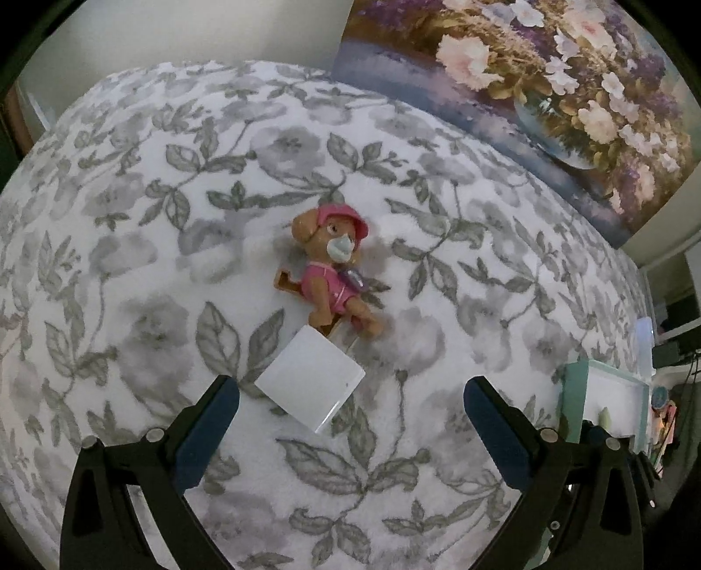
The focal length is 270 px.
> Does the flat white square box at (310,386) appear closer to the camera than the toy dog at (334,268) in this picture? (Y/N)
Y.
> I'd like the distance from the camera to pixel (235,404). Use centimeters. No need to be exact. Use a full sentence.
Pixel (235,404) lies at roughly 10 cm from the camera.
> How far does the camera sit from the flowered blanket at (132,246)? Use centimeters. No need to be exact. Use a full sentence.
In camera coordinates, the flowered blanket at (132,246) has a depth of 15 cm.
> Distance of the flat white square box at (310,386) relative to the toy dog at (334,268)? Use centimeters. No need to be exact. Use a full sentence.
The toy dog at (334,268) and the flat white square box at (310,386) sit about 7 cm from each other.
> From where this photo was taken, how far away is pixel (479,259)? Use centimeters. No need to be exact. Use a full sentence.
The image puts pixel (479,259) at a depth of 21 cm.
> Which is further off, pixel (446,134) or pixel (316,209)? Use a full sentence.
Of pixel (446,134) and pixel (316,209), the one with the larger depth is pixel (446,134).
> So how far away from us is pixel (335,212) in this picture? Use centimeters. No need to be exact. Use a full sentence.
The estimated depth of pixel (335,212) from the camera is 15 cm.
> Where along the depth axis is pixel (401,422), counting from the camera? Use centimeters. No need to be exact. Use a full sentence.
Relative to the camera, pixel (401,422) sits at a depth of 15 cm.
